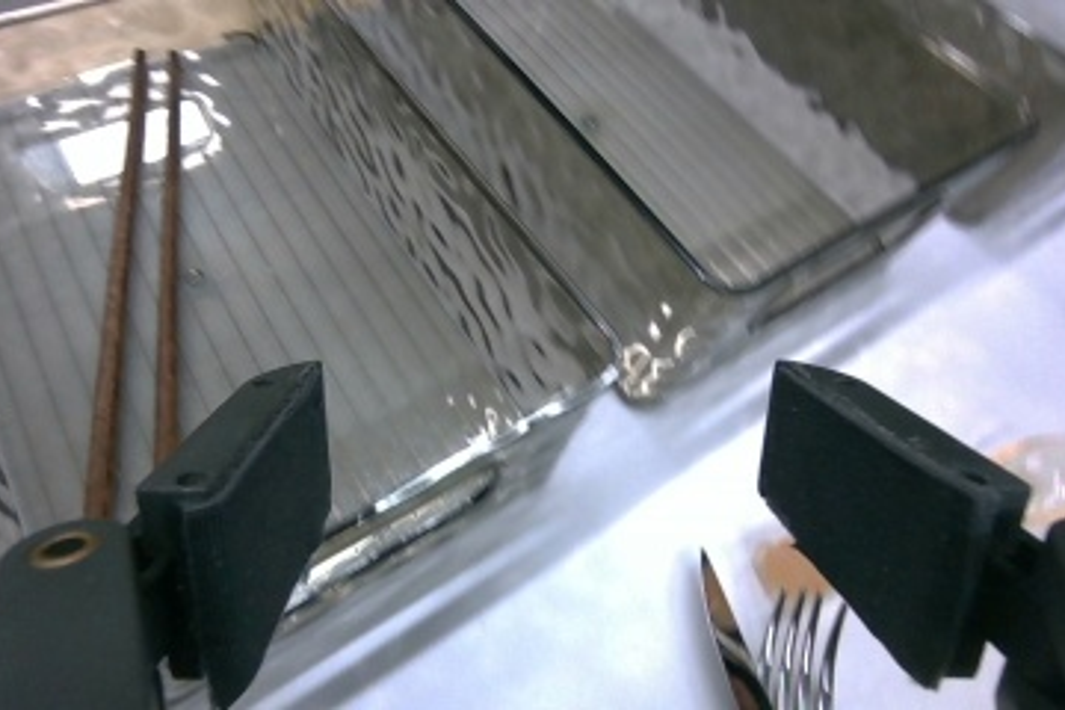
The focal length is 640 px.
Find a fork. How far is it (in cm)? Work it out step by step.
Pixel: (800, 681)
Edges: (763, 646), (837, 656)
Size in pixels = sqrt((837 - 763)**2 + (656 - 646)**2) = 75 px
True size ~ 2.3 cm
Depth = focal length * true size / size in pixels = 640 * 2.3 / 75 = 19.6 cm
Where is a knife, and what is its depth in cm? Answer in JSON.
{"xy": [729, 658], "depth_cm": 18.9}
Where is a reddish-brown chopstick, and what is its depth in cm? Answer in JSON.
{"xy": [102, 439], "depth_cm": 19.7}
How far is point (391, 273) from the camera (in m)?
0.25
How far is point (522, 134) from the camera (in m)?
0.21
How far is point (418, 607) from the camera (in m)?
0.19
